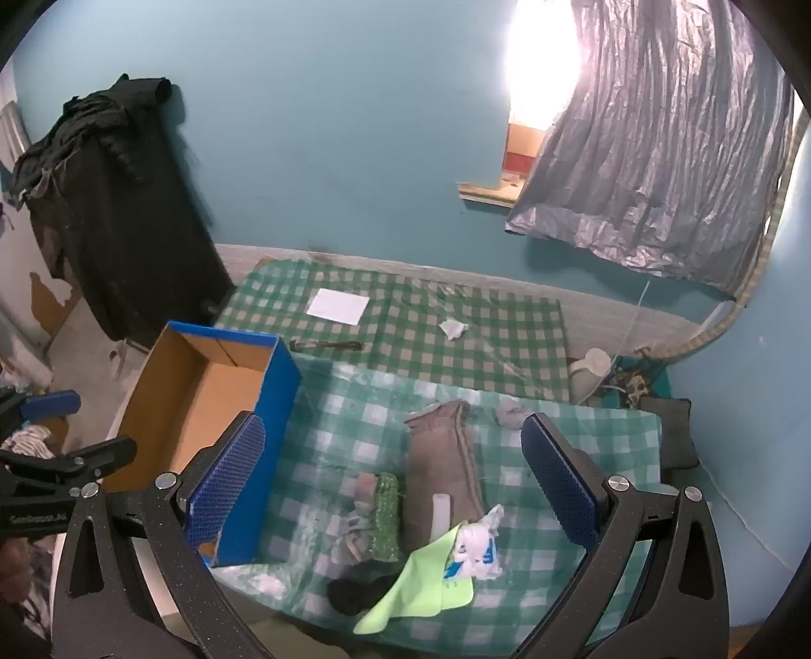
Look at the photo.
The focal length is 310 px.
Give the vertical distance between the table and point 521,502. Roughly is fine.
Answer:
0 inches
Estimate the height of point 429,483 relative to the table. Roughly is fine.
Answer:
2 inches
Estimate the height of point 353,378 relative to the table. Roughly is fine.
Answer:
0 inches
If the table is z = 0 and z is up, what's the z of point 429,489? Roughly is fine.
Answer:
2 inches
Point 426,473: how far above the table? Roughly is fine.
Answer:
2 inches
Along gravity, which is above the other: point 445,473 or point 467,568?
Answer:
point 445,473
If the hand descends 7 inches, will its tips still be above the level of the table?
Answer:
yep
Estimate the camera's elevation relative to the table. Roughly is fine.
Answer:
17 inches
